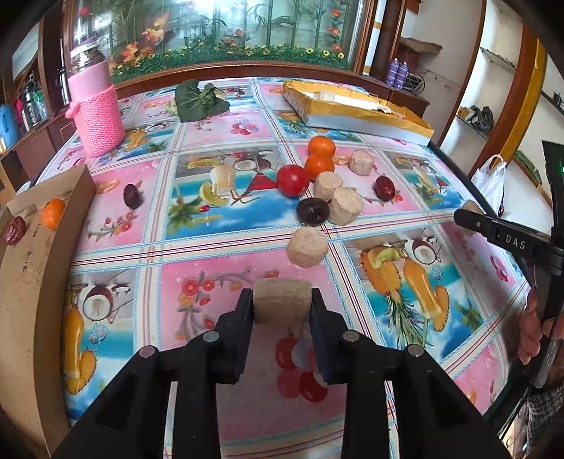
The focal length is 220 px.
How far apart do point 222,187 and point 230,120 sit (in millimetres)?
171

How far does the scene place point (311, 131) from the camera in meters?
0.302

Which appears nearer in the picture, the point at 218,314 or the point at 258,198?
the point at 218,314

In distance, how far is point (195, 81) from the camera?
0.278 metres

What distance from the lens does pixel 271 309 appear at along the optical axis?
0.107 m

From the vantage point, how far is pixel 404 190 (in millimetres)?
239

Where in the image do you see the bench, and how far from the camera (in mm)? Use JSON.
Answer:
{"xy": [229, 244], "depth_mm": 164}

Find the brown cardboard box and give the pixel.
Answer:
(39, 254)

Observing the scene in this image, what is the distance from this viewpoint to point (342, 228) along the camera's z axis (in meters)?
0.187

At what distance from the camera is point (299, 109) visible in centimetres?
32.0

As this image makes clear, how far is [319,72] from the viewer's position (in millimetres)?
1023

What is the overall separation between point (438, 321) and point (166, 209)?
0.851 ft

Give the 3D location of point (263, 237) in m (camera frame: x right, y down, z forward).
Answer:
(-0.014, 0.000, 0.172)

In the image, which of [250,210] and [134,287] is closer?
[134,287]

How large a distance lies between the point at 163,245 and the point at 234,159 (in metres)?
0.130

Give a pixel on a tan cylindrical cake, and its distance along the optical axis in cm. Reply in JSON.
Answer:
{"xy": [283, 300], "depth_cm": 10.5}

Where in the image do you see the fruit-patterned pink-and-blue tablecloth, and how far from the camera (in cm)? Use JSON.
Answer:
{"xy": [226, 117], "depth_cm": 31.3}

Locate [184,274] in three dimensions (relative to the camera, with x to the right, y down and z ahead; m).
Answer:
(-0.070, 0.026, 0.144)

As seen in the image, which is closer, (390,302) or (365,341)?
(365,341)

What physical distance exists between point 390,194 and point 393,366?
19.2cm

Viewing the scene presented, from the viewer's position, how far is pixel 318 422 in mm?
91
